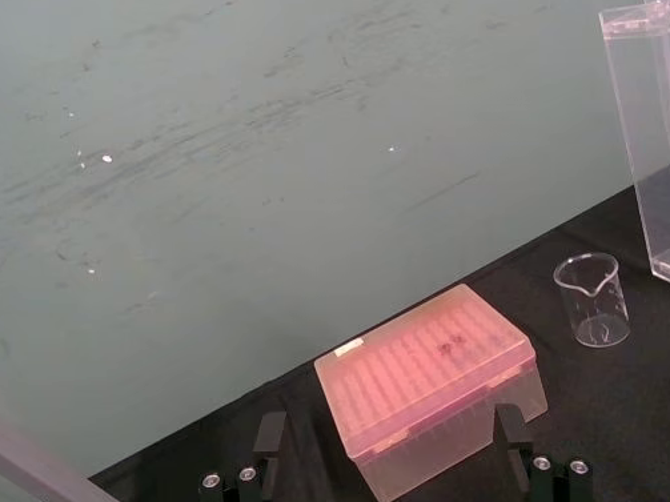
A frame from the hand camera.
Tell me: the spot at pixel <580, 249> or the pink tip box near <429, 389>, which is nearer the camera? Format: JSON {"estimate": "pink tip box near <429, 389>"}
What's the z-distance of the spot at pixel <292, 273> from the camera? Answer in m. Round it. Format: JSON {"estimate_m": 0.68}
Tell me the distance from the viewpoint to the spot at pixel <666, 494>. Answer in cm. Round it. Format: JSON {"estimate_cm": 22}
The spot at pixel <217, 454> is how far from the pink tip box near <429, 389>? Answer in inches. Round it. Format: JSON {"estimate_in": 8}
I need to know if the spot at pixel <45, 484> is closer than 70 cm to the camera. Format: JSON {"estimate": true}
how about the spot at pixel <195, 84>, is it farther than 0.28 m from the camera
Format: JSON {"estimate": true}
